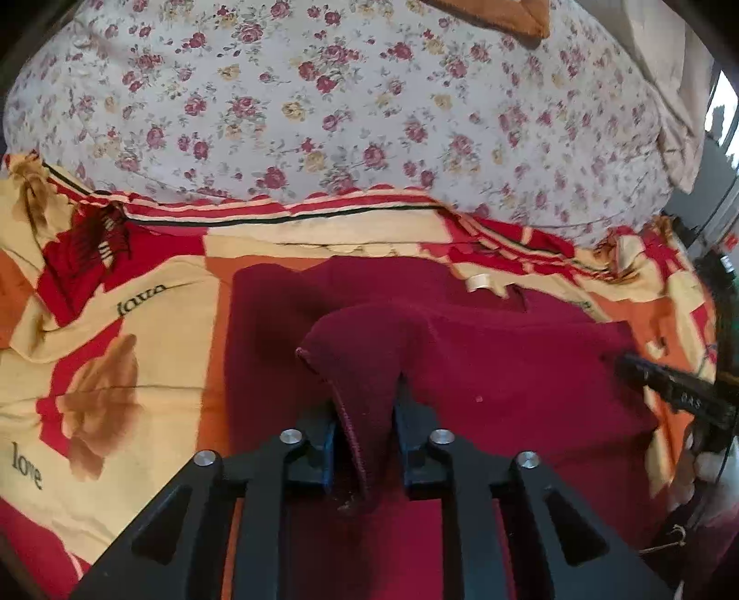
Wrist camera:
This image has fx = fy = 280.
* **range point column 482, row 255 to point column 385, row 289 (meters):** 0.170
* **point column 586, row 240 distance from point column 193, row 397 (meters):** 0.608
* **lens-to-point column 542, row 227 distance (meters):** 0.369
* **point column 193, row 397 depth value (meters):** 0.151
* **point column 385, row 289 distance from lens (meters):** 0.228
